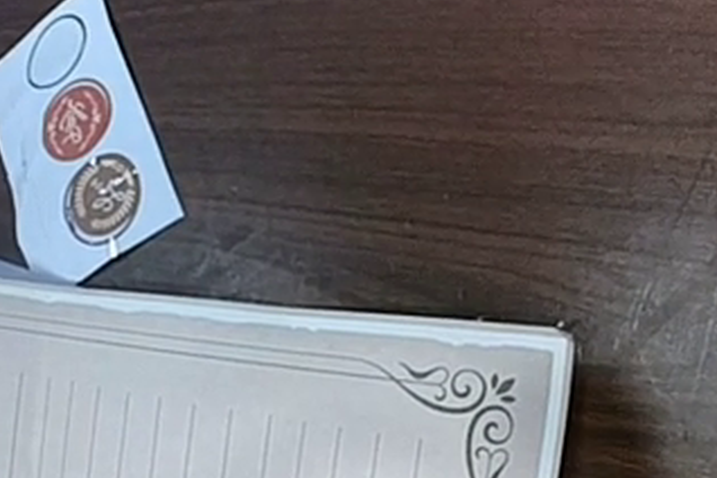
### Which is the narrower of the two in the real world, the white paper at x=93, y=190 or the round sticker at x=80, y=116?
The round sticker

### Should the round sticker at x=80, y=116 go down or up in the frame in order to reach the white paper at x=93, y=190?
Down

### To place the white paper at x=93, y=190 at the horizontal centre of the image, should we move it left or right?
Right

